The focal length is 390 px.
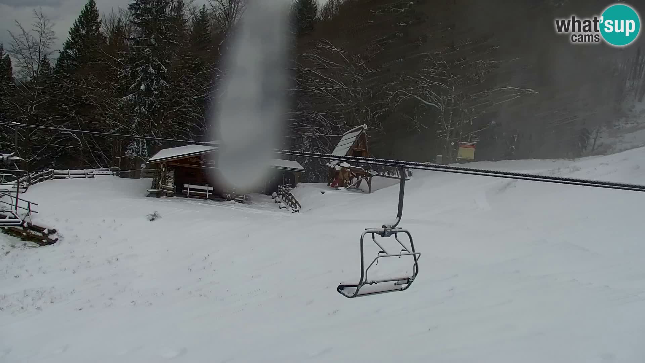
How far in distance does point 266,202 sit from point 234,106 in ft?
29.0

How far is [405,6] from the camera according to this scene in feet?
88.5

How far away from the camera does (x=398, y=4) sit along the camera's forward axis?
2695 centimetres

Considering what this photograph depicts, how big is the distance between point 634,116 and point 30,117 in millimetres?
41868

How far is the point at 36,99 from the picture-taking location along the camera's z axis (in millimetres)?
26984

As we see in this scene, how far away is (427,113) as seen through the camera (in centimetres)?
2959

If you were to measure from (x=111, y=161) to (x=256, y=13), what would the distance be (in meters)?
17.2

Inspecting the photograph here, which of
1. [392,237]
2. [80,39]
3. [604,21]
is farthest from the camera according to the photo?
[80,39]

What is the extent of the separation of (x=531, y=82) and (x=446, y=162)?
25.5 feet

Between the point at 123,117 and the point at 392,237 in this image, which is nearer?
the point at 392,237

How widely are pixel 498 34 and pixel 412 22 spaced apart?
18.6ft

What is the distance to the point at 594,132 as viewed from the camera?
28.0m

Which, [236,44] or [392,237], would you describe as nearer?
[392,237]

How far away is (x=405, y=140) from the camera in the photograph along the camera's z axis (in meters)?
31.0

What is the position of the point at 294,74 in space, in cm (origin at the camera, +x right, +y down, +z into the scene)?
(-219, -847, 3056)

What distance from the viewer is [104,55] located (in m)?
30.0

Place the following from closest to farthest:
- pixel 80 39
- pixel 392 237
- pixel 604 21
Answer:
pixel 392 237 < pixel 604 21 < pixel 80 39

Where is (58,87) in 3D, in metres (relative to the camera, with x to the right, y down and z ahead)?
(-20.40, -7.26, 29.95)

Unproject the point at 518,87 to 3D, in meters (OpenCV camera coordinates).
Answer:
(13.10, -6.27, 25.89)

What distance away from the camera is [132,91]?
27.0 m

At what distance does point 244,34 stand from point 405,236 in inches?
893

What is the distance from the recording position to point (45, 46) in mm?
27500

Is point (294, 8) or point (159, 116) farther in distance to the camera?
point (294, 8)
